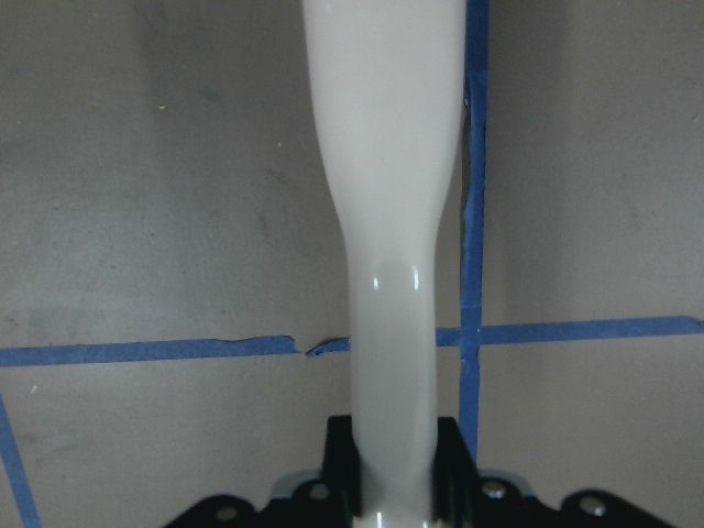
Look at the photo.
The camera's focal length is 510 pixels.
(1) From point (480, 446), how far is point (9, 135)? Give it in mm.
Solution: 262 mm
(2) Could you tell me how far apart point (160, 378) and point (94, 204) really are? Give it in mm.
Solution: 89 mm
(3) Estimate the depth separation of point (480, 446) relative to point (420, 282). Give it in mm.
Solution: 134 mm
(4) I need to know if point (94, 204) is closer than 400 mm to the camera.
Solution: Yes
